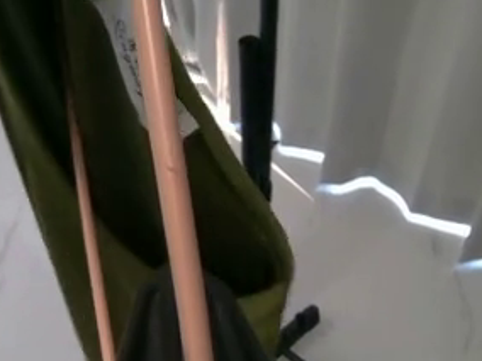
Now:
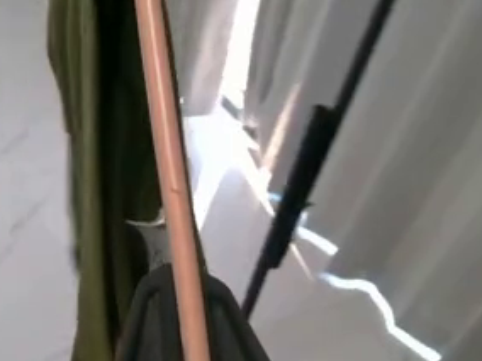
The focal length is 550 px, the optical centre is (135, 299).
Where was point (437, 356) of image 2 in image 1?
[466, 229]
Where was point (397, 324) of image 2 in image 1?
[413, 210]
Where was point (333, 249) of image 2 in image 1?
[320, 157]
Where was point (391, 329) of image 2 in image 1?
[408, 217]
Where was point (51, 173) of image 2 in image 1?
[13, 192]
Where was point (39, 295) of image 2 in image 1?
[46, 321]
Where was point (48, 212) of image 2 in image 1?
[24, 233]
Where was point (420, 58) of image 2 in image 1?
out of view
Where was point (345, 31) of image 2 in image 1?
out of view
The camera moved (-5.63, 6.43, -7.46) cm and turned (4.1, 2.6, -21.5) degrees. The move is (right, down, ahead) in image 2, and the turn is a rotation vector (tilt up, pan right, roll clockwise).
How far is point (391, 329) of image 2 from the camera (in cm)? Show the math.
Match in image 1: (408, 217)
Lens distortion: small
With the camera's turn undone = (408, 217) rotated by (-4.1, -2.6, 21.5) degrees = (381, 356)
Disparity in y = 356 - 329 = 27 px
Pixels from centre = 356 - 299 = 57 px
Depth = (focal length * move down - pixels from centre * move ahead) / disparity = (550 * 6.43 - 57 * (-7.46)) / 27 = (3536.5 - (-425.22)) / 27 = 3961.72 / 27 = 146.7 cm
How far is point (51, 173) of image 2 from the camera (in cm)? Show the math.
Match in image 1: (13, 192)
Lens distortion: small
With the camera's turn undone = (13, 192) rotated by (-4.1, -2.6, 21.5) degrees = (29, 189)
Disparity in x = 29 - 51 = -22 px
Pixels from centre = 29 - 135 = -106 px
Depth = (focal length * move right - pixels from centre * move ahead) / disparity = (550 * (-5.63) - (-106) * (-7.46)) / (-22) = (-3096.5 - 790.76) / (-22) = -3887.26 / (-22) = 176.7 cm
